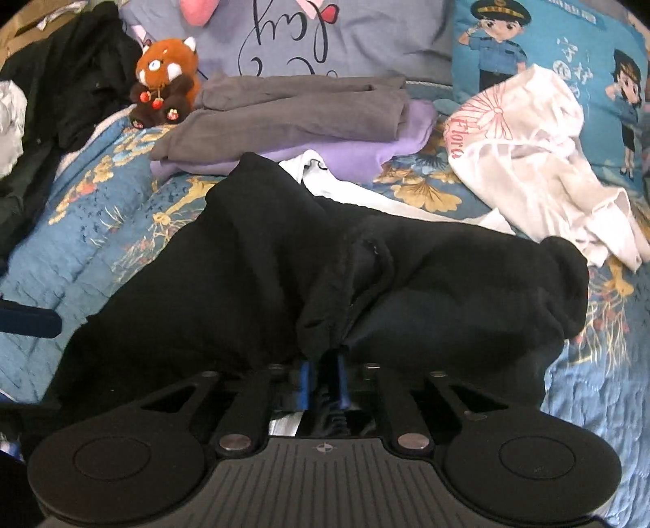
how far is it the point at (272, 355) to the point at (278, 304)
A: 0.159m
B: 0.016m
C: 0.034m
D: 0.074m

C

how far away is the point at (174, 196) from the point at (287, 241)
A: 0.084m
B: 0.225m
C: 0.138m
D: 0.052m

B

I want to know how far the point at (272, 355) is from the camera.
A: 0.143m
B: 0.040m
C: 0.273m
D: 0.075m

A

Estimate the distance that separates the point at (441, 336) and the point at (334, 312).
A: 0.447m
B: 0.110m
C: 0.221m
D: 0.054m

D

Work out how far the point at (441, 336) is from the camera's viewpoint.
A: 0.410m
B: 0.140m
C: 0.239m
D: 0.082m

B

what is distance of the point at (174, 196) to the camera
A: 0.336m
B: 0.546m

A

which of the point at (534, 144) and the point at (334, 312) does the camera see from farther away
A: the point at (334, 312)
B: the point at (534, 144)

B

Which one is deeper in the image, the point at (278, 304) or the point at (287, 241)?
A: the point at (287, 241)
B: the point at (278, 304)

A

